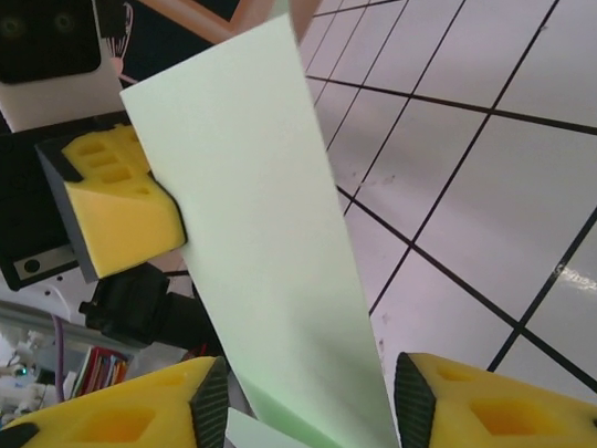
Query: Quick one: pixel (493, 284) nearer the lens than pixel (449, 368)?
(1) Yes
(2) No
Result: 2
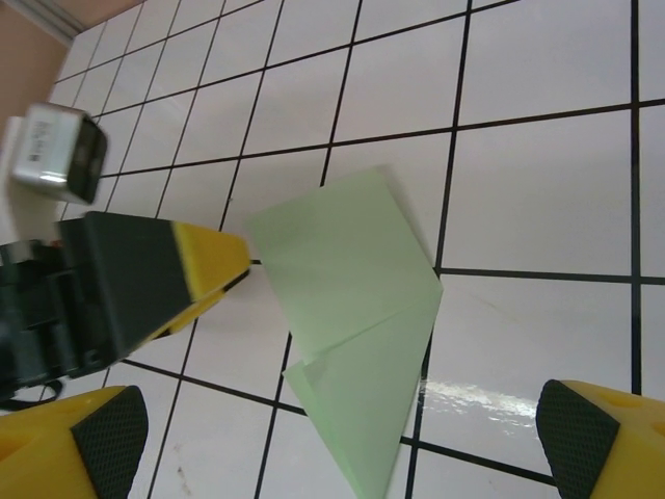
Query: Quick one: pixel (276, 437) nearer the lens than pixel (555, 297)?
(1) No
(2) Yes
Result: 1
